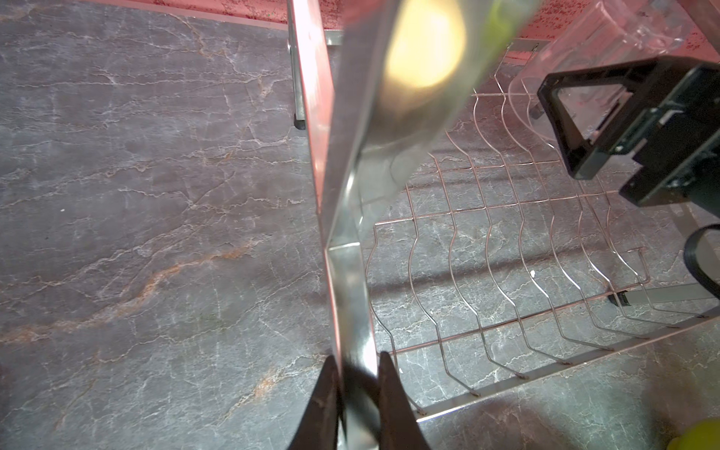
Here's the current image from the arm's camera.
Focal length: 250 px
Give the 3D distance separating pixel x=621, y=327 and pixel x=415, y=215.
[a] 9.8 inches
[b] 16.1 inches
[a] 9.8 inches
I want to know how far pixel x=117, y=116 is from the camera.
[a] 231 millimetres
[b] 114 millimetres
[a] 231 millimetres
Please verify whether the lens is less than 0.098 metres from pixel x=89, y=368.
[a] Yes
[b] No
[b] No
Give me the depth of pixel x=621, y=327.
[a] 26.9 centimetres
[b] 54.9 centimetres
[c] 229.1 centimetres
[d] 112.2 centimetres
[a] 26.9 centimetres
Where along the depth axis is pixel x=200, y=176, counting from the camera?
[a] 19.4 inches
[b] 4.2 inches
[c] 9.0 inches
[c] 9.0 inches
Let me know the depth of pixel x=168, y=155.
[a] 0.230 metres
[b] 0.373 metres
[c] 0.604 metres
[a] 0.230 metres
